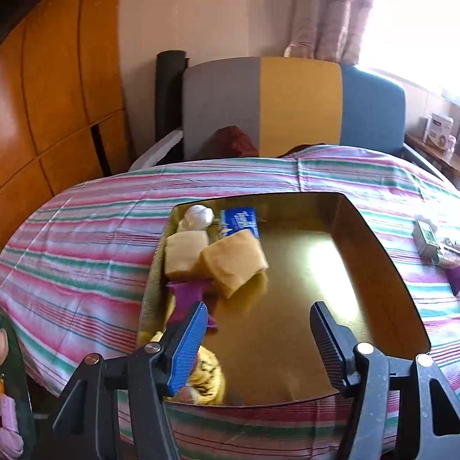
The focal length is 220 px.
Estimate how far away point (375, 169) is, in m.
0.47
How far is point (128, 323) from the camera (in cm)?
22.4
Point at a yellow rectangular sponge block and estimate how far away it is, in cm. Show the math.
Position in the image: (232, 259)
Opposite edges: (222, 239), (249, 279)
Apparent size = √((249 - 222)² + (279 - 239)²) = 48 px
Physical size ≈ 5.3 cm
Depth = focal length · physical size / apparent size = 220 · 5.3 / 48 = 24.3 cm
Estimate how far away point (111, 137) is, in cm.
90.7
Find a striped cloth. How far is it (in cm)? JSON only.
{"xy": [116, 221], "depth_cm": 37.1}
